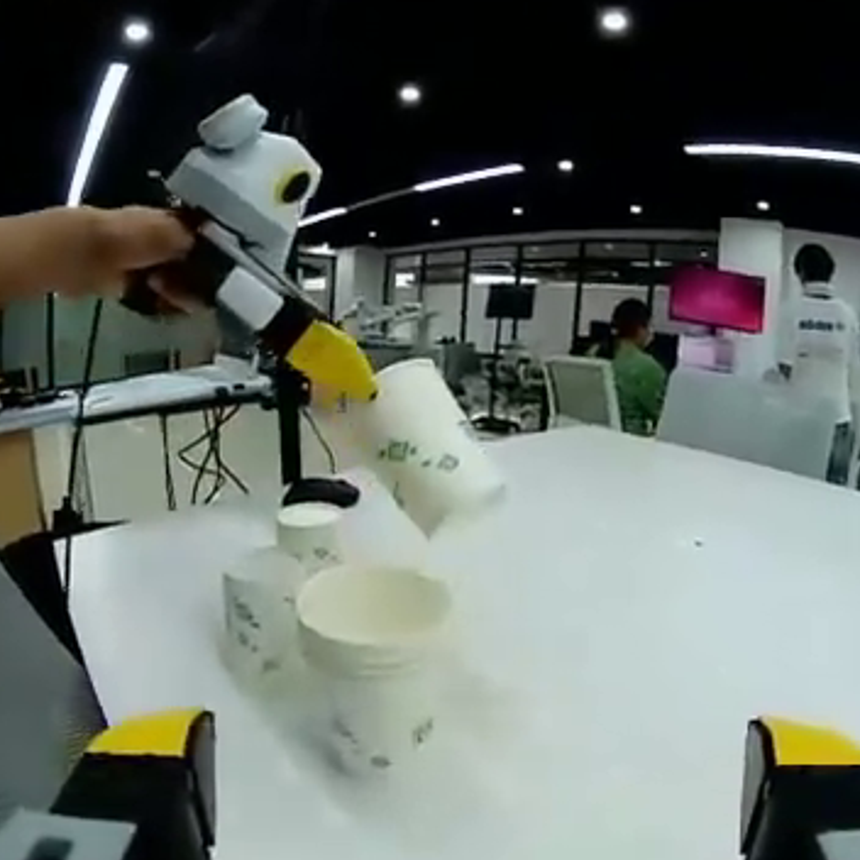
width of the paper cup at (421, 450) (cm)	6
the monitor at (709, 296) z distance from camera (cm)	278
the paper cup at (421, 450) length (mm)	88
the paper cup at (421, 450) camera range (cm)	27
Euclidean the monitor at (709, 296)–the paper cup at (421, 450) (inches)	122
